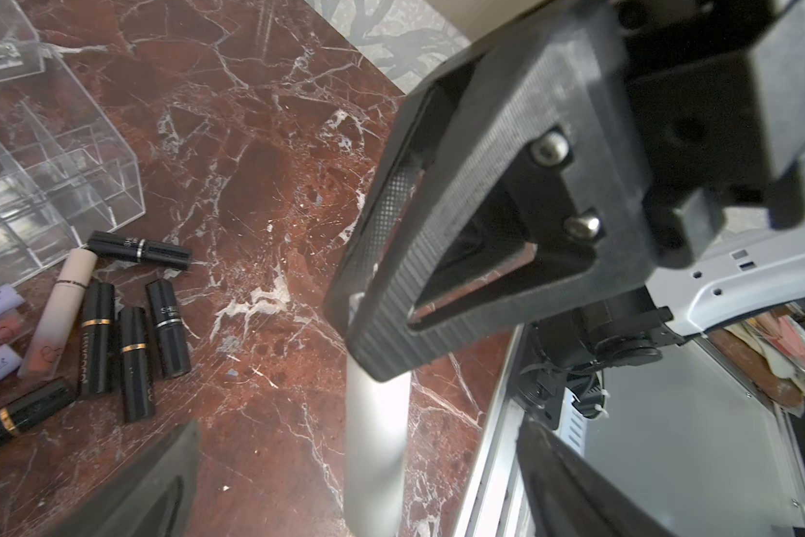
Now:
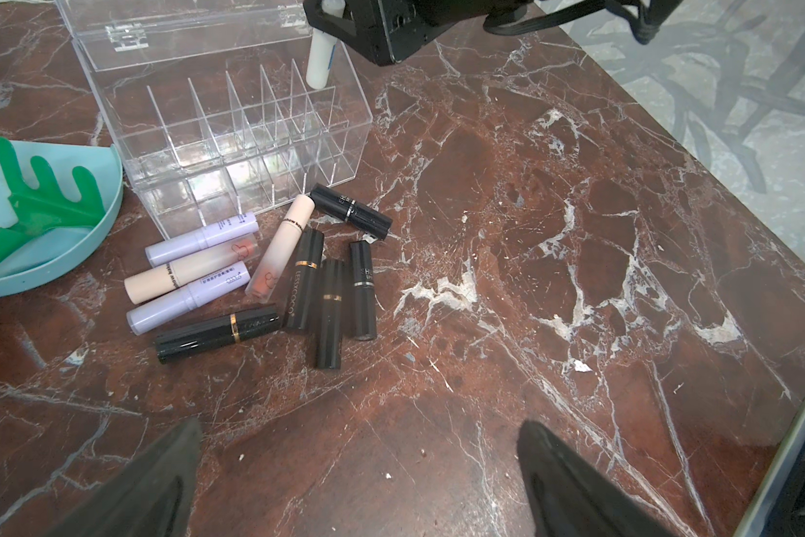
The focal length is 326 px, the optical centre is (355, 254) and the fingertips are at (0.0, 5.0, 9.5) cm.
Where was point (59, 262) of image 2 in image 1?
out of view
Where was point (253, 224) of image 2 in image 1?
[14, 298]
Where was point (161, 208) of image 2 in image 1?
out of view
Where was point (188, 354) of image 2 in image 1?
out of view
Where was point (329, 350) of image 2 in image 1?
[139, 400]
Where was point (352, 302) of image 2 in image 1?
[159, 344]
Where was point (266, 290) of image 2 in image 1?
[47, 366]
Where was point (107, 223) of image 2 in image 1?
out of view
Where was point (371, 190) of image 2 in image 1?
[167, 222]
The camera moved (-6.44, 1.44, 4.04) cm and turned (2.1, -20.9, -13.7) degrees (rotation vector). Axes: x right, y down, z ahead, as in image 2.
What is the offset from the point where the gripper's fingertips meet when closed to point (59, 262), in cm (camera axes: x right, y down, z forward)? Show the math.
In image 1: out of view, so can't triangulate
Depth: about 21.3 cm
Right of the camera = (x - centre x) * depth / focal length = (59 - 355) * 21.3 / 326 = -19.3 cm
Down from the camera = (y - centre y) * depth / focal length = (262 - 254) * 21.3 / 326 = 0.5 cm
From the fingertips = (right, down, depth) - fingertips = (-19.3, 0.5, 21.3) - (0.0, 5.0, 9.5) = (-19.3, -4.5, 11.8) cm
Between the fingers? no
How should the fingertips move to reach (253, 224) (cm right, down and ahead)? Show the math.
In image 1: (14, 298)
Lens distortion: small
With the camera's turn undone = (14, 298) rotated by (-2.1, 20.9, 13.7) degrees = (198, 248)
Shift in x = 198 - 253 = -55 px
Pixels from centre = 198 - 355 = -157 px
Depth = (focal length * move right - pixels from centre * move ahead) / shift = (326 * (-6.44) - (-157) * 4.04) / (-55) = (-2099.44 - (-634.28)) / (-55) = -1465.16 / (-55) = 26.6 cm
Right of the camera: about -8.3 cm
Down from the camera: about -2.3 cm
From the fingertips = (right, down, depth) - fingertips = (-8.3, -2.3, 26.6) - (0.0, 5.0, 9.5) = (-8.3, -7.3, 17.1) cm
Between the fingers? no
